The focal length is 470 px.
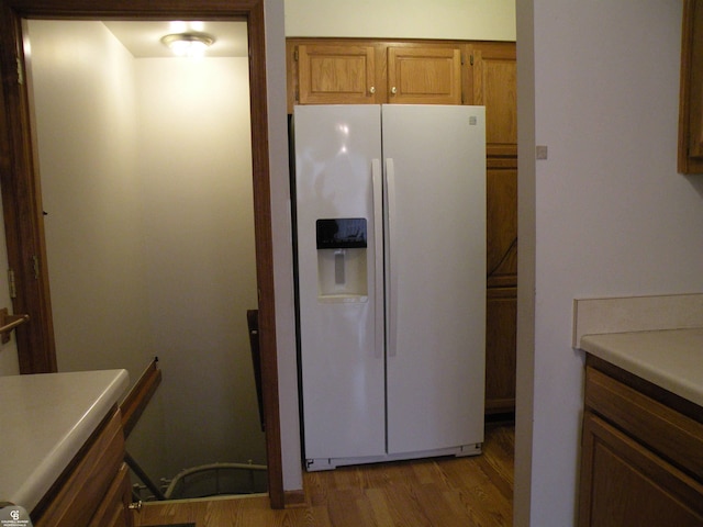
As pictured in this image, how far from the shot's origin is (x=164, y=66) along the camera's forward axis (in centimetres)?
328

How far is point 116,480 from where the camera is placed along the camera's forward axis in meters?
1.08

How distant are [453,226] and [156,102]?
90.5 inches

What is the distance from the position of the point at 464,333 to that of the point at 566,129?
1259mm

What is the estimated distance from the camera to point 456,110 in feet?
7.48

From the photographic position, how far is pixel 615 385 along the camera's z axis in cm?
126

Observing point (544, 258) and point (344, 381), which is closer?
point (544, 258)

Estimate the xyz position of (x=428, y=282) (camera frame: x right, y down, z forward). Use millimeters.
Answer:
(380, 94, 2316)

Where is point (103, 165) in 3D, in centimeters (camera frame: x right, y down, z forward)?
(-136, -54, 259)

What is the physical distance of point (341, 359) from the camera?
230 cm

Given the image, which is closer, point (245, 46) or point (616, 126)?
point (616, 126)

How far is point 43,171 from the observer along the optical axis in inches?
79.7

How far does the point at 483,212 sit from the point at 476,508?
1.36 metres

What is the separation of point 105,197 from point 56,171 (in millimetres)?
519

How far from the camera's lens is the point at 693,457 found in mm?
1015

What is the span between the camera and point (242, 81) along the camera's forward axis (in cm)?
334

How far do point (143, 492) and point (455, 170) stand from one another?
2.77m

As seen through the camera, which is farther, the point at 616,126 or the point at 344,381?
the point at 344,381

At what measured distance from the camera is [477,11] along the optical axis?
2609 millimetres

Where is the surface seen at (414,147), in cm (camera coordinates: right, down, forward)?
(30, -55, 226)

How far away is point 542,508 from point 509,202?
171 centimetres

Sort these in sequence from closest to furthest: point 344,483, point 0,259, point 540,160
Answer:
point 540,160 < point 0,259 < point 344,483

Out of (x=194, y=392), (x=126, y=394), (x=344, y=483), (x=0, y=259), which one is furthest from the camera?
(x=194, y=392)
